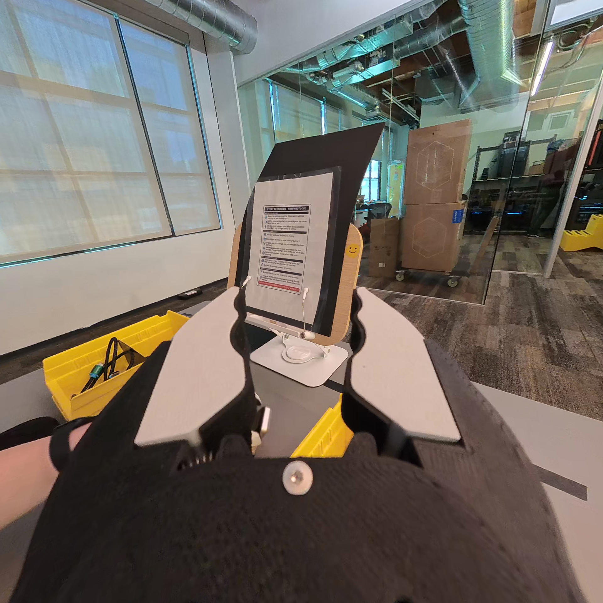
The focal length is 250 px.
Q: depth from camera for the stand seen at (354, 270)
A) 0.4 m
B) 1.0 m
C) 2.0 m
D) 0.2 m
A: A) 0.4 m
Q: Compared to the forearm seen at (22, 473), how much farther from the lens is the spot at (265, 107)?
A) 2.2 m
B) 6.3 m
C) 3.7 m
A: C) 3.7 m
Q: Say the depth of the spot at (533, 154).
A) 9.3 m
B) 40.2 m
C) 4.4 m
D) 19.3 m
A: C) 4.4 m
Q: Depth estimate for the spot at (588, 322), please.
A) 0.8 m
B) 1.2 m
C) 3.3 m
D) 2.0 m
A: D) 2.0 m
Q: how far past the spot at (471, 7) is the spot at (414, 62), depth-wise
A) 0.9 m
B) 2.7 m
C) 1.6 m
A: C) 1.6 m
